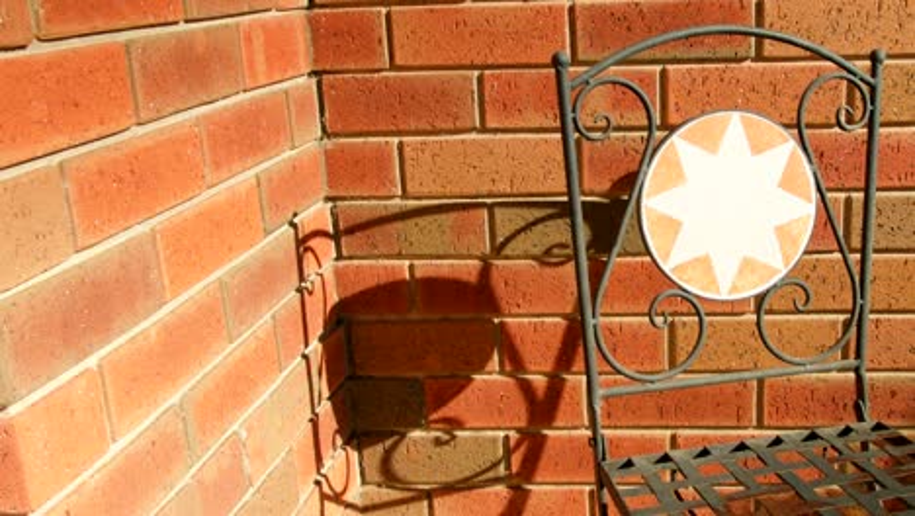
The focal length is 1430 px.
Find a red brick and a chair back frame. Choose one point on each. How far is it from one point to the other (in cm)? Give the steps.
Red brick: pixel (751, 90), depth ~ 173.4 cm
Chair back frame: pixel (655, 311), depth ~ 174.7 cm
Difference in the image plane ~ 29.2 cm
Depth difference = 174.7 - 173.4 = 1.3 cm
Total distance = sqrt(difference in the image plane**2 + depth difference**2) = sqrt(29.2**2 + 1.3**2) = 29.2 cm
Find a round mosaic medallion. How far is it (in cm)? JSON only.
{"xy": [728, 204], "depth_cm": 163.4}
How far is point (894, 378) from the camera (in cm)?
181.7
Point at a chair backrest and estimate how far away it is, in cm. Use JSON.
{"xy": [730, 214], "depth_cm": 163.7}
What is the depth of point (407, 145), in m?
1.803
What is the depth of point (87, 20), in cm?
132.3
